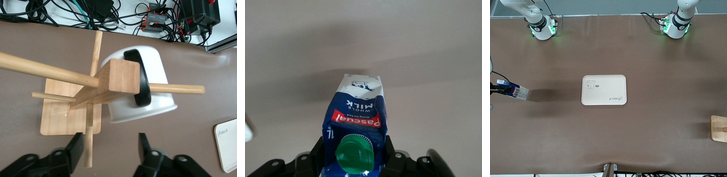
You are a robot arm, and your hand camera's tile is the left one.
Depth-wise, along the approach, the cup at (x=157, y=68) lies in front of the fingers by 0.7 in.
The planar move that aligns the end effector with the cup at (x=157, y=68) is 2.2 in to the right and 3.4 in up.
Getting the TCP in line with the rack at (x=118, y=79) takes 0.4 in to the right and 2.9 in up.
